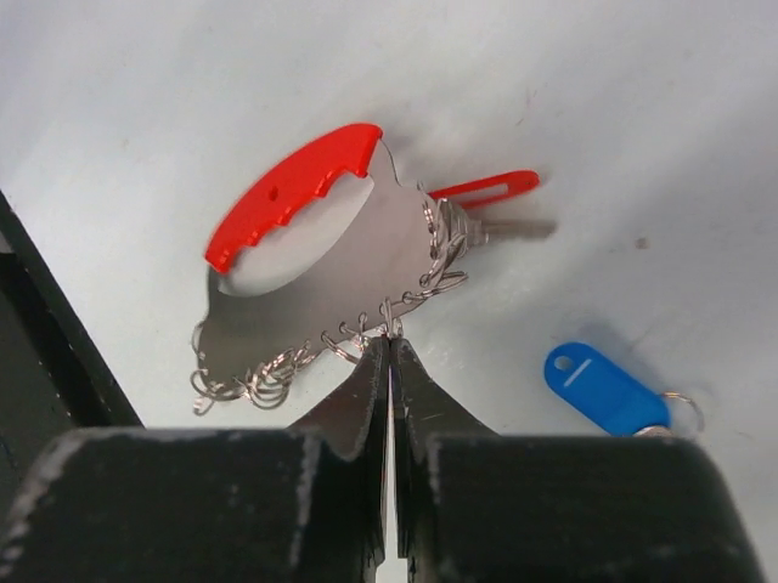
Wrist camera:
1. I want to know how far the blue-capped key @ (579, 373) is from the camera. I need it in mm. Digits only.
173
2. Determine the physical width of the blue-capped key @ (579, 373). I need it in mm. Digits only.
22
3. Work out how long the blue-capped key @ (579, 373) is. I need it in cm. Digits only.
4.4
